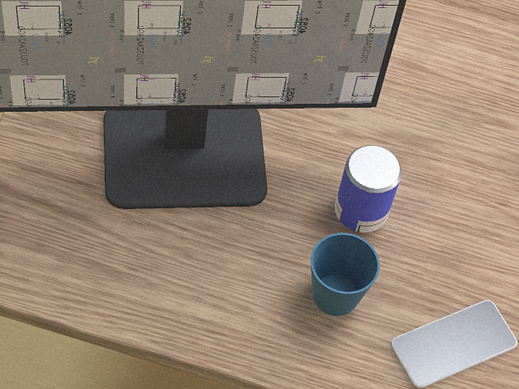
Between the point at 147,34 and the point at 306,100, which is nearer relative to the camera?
the point at 147,34

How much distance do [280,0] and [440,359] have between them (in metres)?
0.503

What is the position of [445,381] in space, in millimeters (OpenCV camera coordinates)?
(237, 238, 1672)

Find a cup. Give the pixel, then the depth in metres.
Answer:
(342, 272), 1.729 metres

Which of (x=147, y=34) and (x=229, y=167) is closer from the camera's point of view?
(x=147, y=34)

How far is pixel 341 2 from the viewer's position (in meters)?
1.557

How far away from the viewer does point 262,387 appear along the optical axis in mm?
1647

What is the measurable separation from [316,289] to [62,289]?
1.074 ft

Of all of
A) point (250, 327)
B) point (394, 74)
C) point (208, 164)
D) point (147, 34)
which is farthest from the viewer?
point (394, 74)

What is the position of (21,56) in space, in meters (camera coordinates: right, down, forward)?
(-0.289, -0.168, 1.595)

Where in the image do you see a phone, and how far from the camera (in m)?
(453, 344), 1.692 m

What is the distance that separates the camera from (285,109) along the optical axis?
187.6cm

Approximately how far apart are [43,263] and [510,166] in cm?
66.6

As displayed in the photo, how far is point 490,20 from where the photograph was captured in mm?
2000

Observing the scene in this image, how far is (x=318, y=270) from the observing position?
5.591ft

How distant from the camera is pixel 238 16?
5.133 feet

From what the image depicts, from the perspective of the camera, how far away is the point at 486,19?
200.1 centimetres

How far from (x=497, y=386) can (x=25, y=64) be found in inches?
28.27

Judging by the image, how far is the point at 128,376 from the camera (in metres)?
2.553
